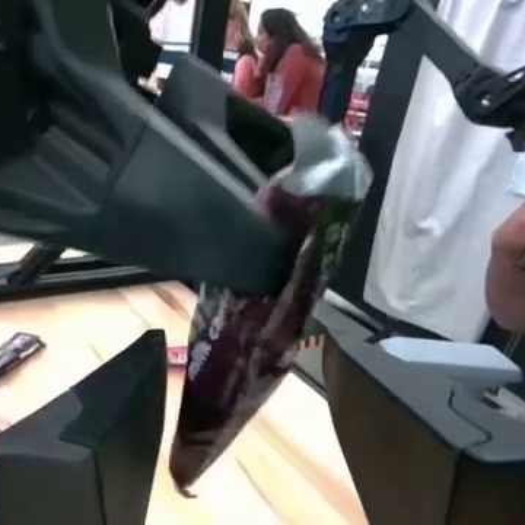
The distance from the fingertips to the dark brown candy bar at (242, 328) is 2.5 cm.
